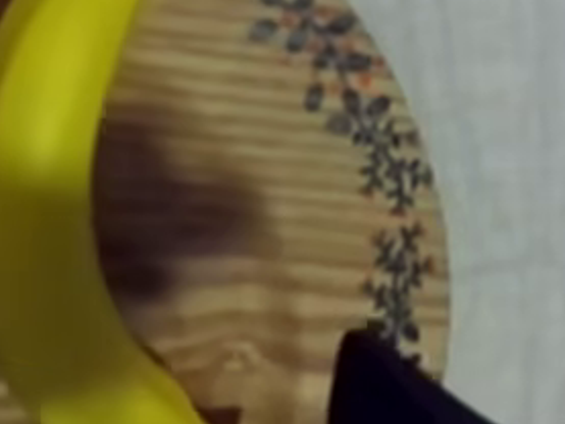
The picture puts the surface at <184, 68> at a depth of 0.220 m.
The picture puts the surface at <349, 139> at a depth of 0.246 m.
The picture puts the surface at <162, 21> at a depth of 0.213 m.
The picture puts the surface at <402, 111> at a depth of 0.251 m.
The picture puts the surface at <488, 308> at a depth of 0.287 m.
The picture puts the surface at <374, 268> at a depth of 0.259 m.
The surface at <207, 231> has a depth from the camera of 0.234 m.
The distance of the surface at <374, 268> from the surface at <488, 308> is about 0.058 m.
